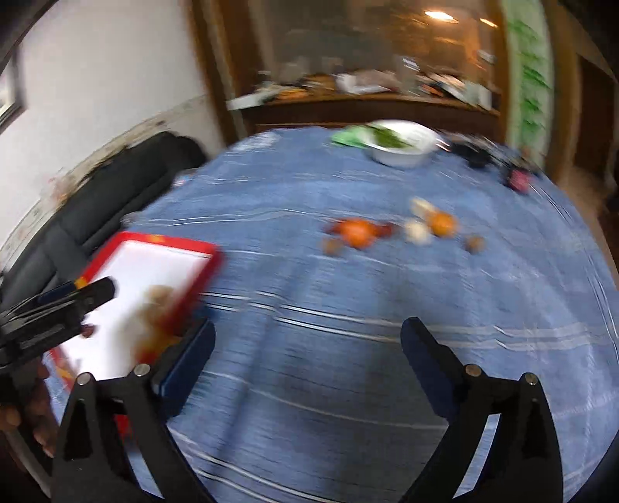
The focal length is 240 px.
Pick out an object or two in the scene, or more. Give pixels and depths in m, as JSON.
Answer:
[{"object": "oranges", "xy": [357, 231], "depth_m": 0.239}, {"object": "blue desk", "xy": [348, 309], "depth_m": 0.201}]

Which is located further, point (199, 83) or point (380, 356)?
point (199, 83)

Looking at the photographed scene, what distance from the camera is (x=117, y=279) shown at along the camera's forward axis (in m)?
0.280

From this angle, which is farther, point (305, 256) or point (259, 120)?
point (259, 120)

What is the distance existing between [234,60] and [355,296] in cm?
125.3

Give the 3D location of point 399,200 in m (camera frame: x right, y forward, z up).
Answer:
(0.124, 0.297, 0.074)

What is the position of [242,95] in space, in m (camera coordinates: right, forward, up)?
(-0.321, 0.972, 0.800)

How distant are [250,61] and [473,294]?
1349 millimetres

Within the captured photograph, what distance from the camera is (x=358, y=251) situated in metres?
0.249

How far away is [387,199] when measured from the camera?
30.2 cm

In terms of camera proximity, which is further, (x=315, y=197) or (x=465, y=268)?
(x=315, y=197)

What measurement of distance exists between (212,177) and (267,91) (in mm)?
665

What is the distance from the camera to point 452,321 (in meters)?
0.169

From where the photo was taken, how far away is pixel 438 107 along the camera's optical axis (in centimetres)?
53.8

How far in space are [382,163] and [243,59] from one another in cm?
107.1

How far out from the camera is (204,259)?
28.3 centimetres

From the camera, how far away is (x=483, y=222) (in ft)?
0.783

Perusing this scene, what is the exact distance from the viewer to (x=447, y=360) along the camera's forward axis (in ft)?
0.229
